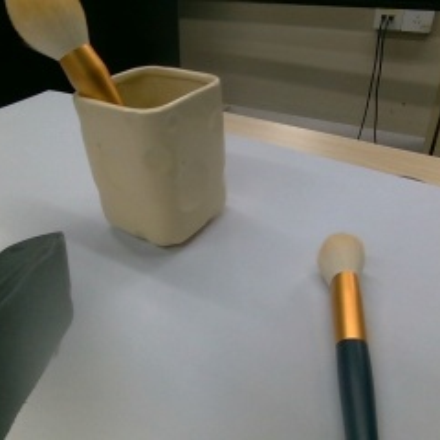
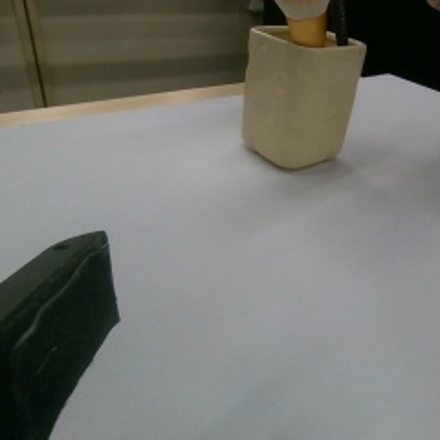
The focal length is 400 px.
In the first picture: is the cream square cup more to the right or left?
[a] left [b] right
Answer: a
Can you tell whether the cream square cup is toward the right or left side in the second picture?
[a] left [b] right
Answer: b
